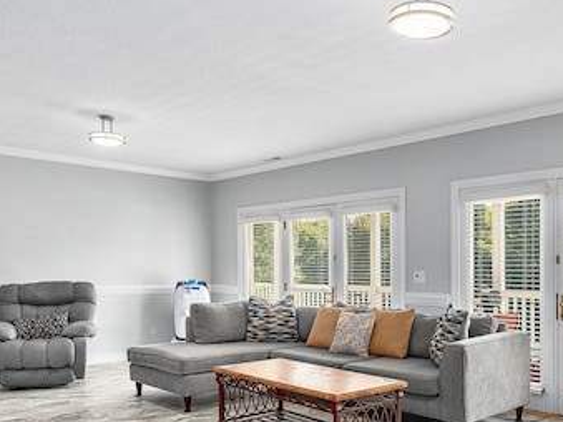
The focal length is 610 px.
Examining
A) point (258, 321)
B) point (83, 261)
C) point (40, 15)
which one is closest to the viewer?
point (40, 15)

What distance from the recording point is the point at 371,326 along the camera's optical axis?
5198 millimetres

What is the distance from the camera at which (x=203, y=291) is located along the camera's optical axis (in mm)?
8114

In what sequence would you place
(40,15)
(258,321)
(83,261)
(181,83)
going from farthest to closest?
(83,261) > (258,321) > (181,83) > (40,15)

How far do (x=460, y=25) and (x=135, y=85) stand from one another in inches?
94.6

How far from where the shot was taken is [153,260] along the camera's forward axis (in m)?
8.27

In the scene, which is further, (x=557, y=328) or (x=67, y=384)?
(x=67, y=384)

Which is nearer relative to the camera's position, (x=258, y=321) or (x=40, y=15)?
(x=40, y=15)

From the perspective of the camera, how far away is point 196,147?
22.6 ft

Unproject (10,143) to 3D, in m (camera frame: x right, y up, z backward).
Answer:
(-2.85, 0.69, -6.95)

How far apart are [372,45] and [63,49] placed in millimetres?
1855

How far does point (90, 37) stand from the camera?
3726 millimetres

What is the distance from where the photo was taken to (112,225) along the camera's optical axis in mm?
7936

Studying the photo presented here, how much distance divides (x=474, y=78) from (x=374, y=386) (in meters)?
2.23

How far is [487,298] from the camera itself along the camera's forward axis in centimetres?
521

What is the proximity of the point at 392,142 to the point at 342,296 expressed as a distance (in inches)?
71.2

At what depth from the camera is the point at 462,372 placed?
156 inches

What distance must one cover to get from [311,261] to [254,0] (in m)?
4.42

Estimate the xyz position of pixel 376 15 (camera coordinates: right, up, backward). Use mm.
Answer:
(503, 1012, -3270)

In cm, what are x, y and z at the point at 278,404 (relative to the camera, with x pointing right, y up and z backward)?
(-2, -159, -491)

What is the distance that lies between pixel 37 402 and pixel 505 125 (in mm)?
4719

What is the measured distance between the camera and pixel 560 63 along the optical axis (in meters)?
3.89

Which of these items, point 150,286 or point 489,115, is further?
point 150,286
